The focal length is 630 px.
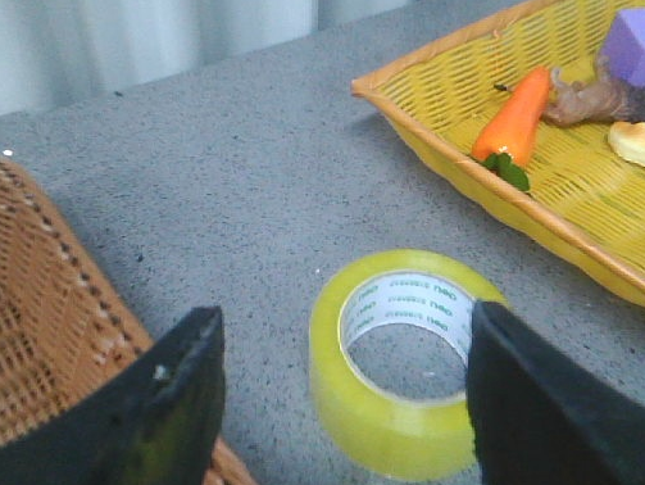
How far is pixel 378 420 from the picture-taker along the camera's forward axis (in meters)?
0.293

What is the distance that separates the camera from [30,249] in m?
0.346

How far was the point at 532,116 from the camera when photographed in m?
0.461

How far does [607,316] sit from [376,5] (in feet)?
1.395

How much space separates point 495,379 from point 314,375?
8.97 inches

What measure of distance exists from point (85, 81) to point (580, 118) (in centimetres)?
41.3

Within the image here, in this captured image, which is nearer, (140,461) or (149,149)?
(140,461)

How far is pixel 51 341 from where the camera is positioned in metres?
0.337

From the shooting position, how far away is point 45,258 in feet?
1.098

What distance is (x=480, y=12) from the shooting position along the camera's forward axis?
0.651m

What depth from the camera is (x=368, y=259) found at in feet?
1.179

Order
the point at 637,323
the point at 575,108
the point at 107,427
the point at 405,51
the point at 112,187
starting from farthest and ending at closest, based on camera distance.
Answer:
the point at 405,51 → the point at 575,108 → the point at 112,187 → the point at 637,323 → the point at 107,427

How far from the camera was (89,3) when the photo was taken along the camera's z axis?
0.506 m

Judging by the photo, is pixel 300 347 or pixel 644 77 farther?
pixel 644 77

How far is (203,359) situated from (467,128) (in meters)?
0.436

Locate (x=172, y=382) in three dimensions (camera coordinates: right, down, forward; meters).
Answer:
(-0.019, 0.018, 0.084)

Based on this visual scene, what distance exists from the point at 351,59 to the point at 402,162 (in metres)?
0.149

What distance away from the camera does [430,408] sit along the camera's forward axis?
0.970 feet

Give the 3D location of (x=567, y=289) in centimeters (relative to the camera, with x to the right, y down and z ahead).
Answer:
(15.7, 3.0, 40.4)

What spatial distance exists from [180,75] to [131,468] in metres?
0.520

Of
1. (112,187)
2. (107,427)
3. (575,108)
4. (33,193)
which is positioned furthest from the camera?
(575,108)

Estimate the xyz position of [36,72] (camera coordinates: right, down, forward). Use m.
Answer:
(-0.227, -0.135, 0.506)
